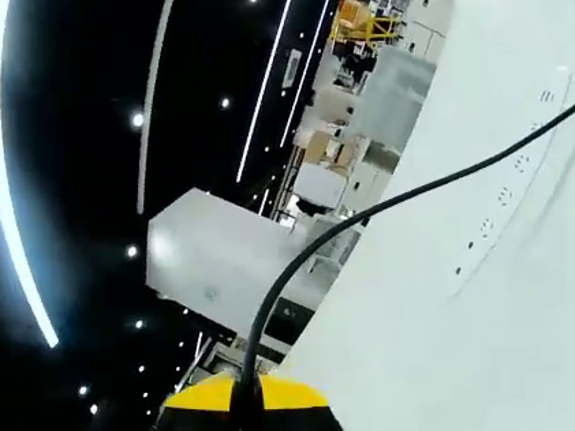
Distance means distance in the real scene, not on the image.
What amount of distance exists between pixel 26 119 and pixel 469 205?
241.4cm

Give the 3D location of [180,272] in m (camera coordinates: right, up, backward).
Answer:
(-1.174, -0.627, -3.004)

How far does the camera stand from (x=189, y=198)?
11.302ft

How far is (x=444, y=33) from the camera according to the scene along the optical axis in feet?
5.013

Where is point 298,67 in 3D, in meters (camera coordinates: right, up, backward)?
(0.265, 2.573, -4.556)

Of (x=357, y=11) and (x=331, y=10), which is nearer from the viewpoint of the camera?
(x=357, y=11)

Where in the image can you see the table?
(514, 368)

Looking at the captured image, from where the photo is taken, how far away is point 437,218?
1.371 ft

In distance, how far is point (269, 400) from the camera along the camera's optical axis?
0.266 feet

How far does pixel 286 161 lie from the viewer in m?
4.754

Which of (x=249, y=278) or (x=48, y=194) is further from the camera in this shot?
(x=249, y=278)

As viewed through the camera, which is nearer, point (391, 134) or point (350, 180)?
point (391, 134)

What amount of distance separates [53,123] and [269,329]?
2.611 m

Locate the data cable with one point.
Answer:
(421, 187)

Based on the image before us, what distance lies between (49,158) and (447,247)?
255.3cm

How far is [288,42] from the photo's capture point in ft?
14.563

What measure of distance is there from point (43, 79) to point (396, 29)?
9.025 feet

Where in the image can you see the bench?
[541, 355]

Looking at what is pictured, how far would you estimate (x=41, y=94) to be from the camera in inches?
54.75

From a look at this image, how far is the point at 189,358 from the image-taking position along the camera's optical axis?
395.9 centimetres
